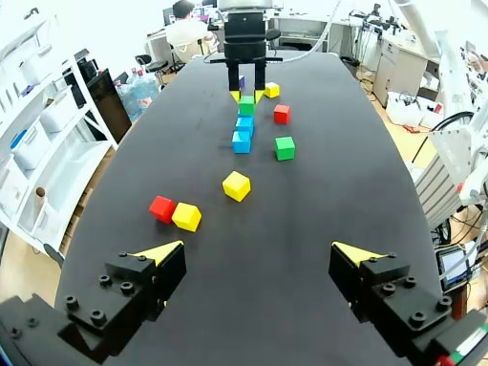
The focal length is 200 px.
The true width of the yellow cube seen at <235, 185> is four centimetres.
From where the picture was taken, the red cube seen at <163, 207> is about twenty-eight centimetres away.
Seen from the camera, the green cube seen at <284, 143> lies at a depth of thirty-six centimetres.
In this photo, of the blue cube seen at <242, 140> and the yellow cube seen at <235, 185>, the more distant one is the blue cube.
